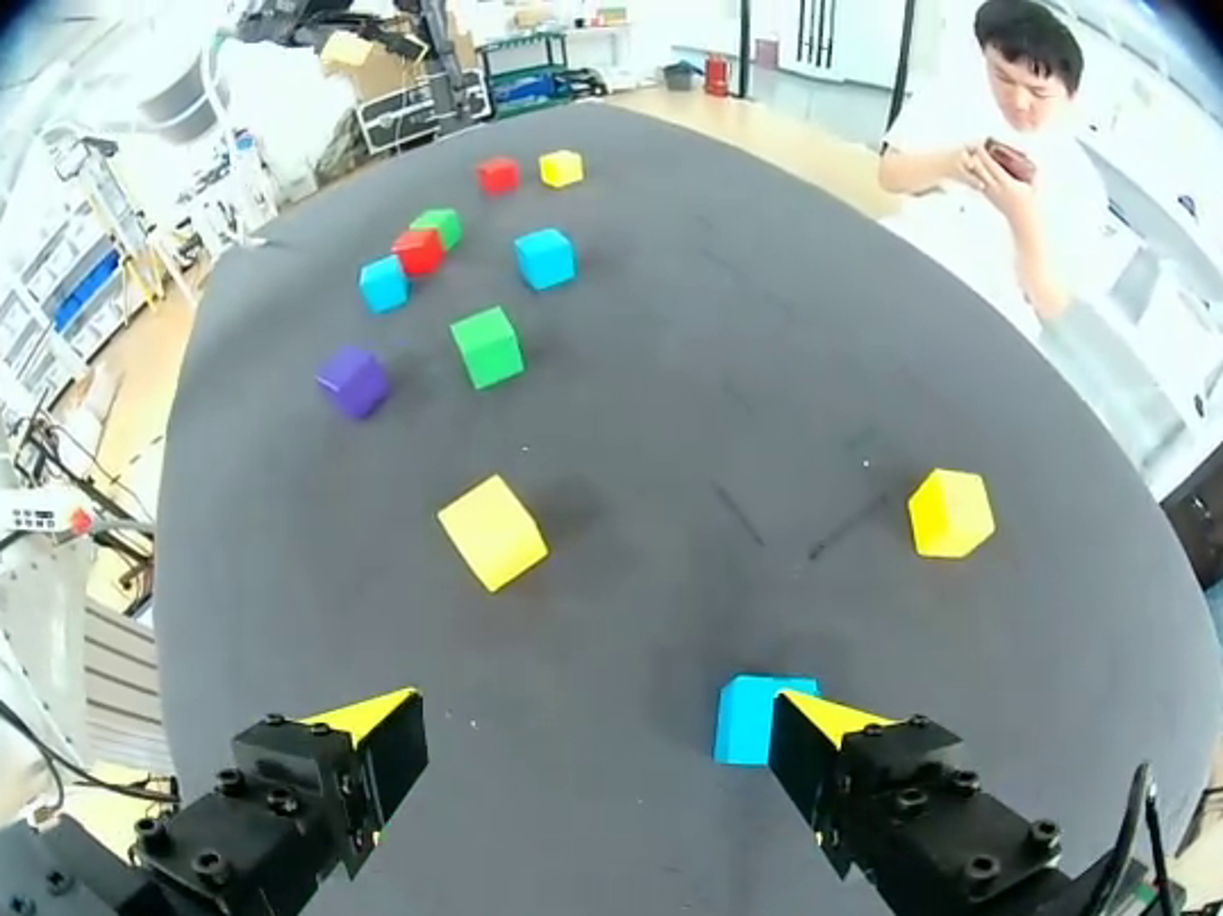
From the camera's viewpoint, would 'go right of the yellow cube near (492, 528)' be a good hint for finding the blue cube near (744, 714)? Yes.
Which side of the image centre is crowded by the purple cube near (351, 376), right or left? Left.
If the photo is rotated 90 degrees clockwise, which ends up farther left: the yellow cube near (492, 528) or the purple cube near (351, 376)? The yellow cube.
From this camera angle, which side of the green cube near (487, 339) should you search to find the blue cube near (744, 714): left or right? Right.
Which would a lidar pulse from the camera bounce back from later: the green cube near (487, 339) or the blue cube near (744, 714)? The green cube.
